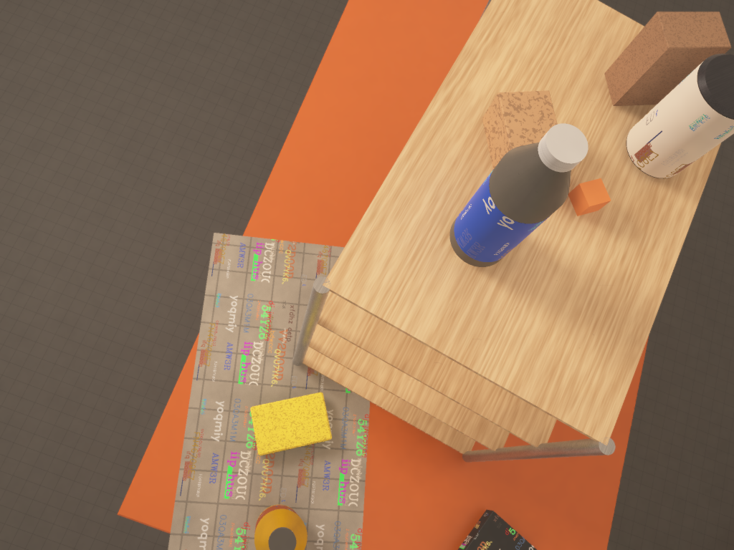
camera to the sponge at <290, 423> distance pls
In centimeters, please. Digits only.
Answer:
89.4
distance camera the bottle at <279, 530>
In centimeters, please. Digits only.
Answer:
69.7
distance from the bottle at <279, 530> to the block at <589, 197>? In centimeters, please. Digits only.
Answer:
47.6
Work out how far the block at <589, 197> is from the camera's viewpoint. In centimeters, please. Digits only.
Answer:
60.5
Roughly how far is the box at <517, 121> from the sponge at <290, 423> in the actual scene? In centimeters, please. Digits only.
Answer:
52.5
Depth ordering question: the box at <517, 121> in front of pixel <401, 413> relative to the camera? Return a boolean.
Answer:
True
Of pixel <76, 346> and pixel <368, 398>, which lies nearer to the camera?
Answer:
pixel <368, 398>
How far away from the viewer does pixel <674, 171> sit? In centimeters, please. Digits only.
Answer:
63.4
